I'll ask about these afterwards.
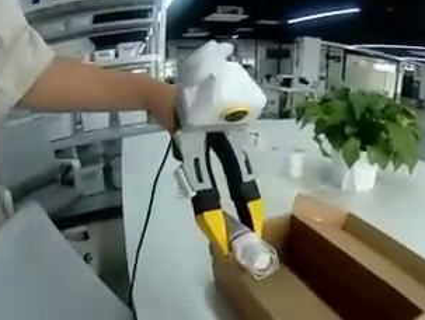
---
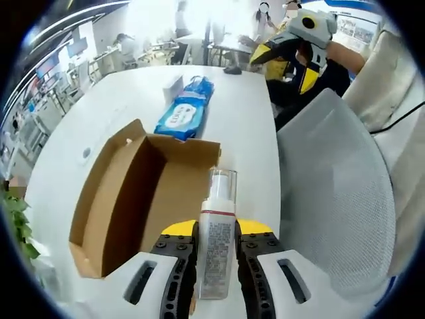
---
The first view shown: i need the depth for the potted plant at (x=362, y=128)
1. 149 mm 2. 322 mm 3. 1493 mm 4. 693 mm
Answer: 4.
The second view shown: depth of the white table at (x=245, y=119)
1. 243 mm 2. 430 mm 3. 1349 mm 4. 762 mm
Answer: 2.
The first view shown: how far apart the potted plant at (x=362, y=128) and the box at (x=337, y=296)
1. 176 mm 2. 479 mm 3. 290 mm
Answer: 2.
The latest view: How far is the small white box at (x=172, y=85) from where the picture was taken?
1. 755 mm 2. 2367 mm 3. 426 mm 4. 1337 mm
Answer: 3.
